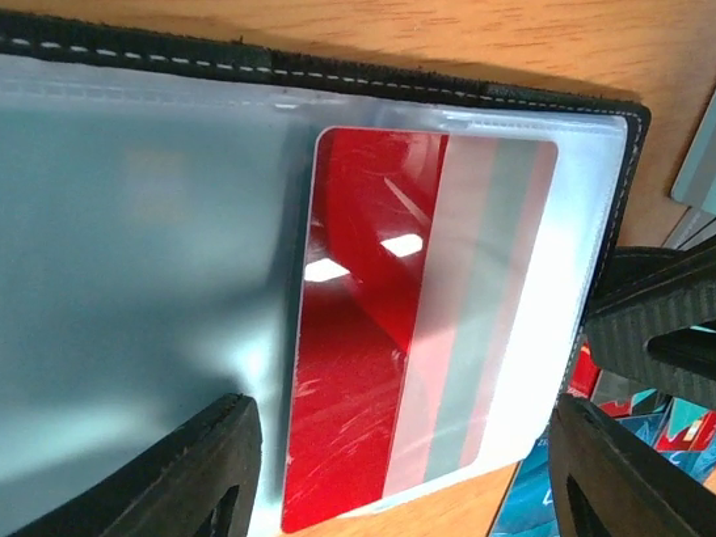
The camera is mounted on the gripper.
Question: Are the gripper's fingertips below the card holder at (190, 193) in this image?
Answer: Yes.

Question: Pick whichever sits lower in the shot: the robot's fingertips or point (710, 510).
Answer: Point (710, 510).

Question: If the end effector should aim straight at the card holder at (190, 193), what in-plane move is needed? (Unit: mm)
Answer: 33 mm left, 45 mm up.

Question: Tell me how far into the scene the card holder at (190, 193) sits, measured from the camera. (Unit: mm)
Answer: 79 mm.

